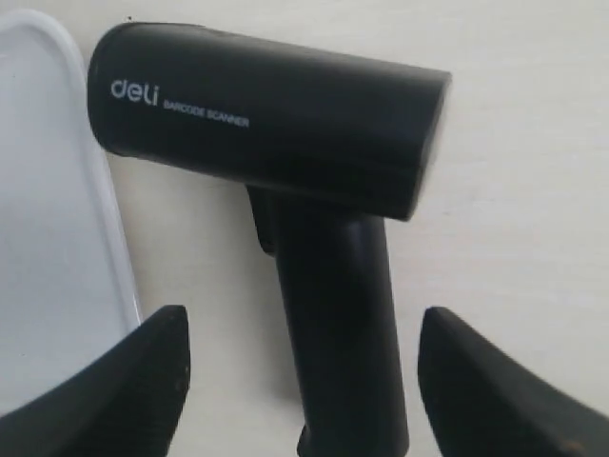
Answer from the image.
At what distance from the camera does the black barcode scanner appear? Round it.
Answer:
about 5 inches
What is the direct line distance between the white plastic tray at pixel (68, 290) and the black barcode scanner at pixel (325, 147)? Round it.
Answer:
about 7 inches
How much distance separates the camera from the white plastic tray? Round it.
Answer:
about 10 inches
